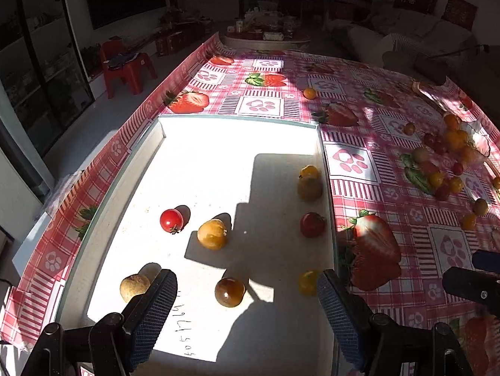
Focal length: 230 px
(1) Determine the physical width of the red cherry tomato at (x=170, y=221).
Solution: 2.1 centimetres.
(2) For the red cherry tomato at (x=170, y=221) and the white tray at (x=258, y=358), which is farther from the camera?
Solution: The red cherry tomato.
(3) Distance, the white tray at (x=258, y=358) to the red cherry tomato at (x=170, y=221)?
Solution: 13.4 centimetres.
